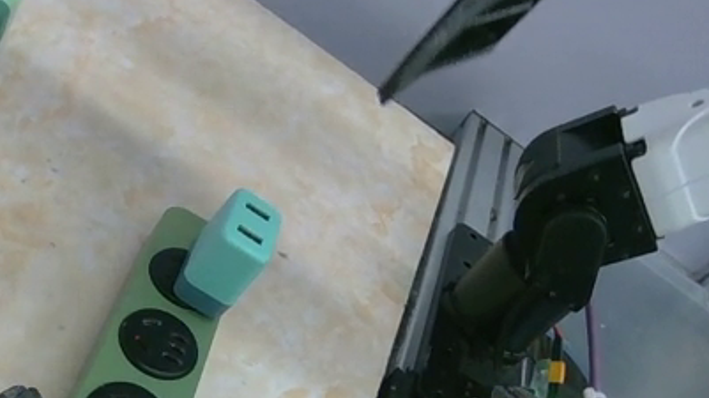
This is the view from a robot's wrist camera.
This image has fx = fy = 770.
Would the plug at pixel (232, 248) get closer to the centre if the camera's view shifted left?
yes

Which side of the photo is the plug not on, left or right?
right

